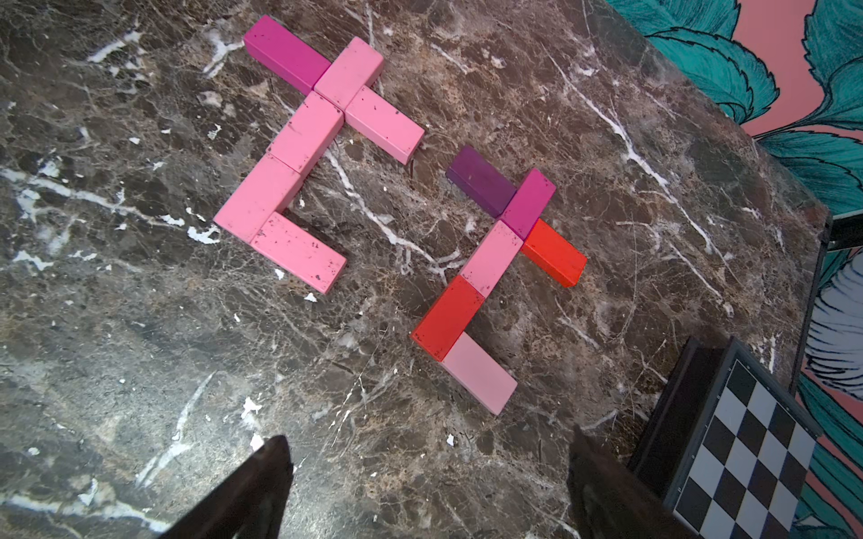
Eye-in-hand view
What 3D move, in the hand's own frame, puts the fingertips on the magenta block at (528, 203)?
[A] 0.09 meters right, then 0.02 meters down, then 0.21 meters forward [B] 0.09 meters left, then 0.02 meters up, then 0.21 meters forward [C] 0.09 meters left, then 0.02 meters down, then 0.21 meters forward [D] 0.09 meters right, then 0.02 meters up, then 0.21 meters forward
D
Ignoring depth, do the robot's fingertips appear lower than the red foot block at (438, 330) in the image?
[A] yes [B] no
A
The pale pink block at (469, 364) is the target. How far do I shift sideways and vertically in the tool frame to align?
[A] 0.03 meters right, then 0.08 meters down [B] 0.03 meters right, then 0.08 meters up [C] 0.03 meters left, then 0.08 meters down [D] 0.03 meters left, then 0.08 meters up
A
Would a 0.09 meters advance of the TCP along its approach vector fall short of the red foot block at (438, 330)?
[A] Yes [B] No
A
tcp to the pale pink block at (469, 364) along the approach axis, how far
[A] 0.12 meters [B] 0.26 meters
A
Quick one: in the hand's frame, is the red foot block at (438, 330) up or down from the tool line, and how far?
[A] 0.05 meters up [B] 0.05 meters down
B
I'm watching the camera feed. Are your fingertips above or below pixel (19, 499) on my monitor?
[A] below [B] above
B
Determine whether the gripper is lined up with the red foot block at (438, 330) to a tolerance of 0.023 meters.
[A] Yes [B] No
B
